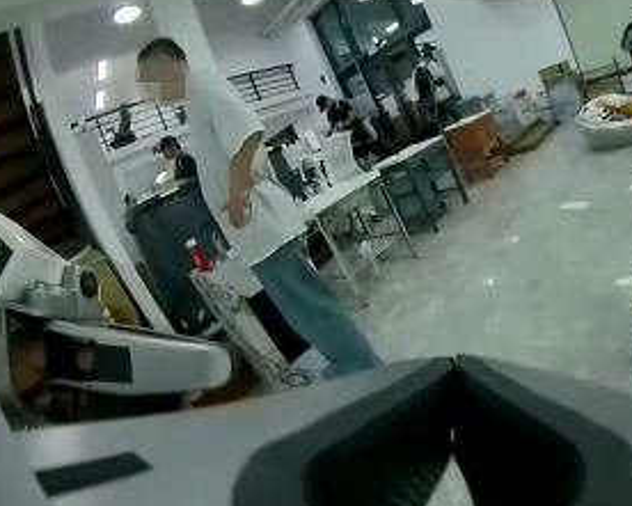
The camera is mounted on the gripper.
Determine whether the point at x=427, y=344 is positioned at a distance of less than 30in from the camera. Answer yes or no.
no
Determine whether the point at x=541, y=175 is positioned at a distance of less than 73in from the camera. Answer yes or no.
no
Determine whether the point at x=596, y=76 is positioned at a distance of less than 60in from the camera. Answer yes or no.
no
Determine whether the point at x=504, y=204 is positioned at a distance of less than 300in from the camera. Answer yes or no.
yes
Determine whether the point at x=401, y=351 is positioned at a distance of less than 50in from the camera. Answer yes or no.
no
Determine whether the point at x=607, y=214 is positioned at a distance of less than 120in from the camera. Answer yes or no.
yes
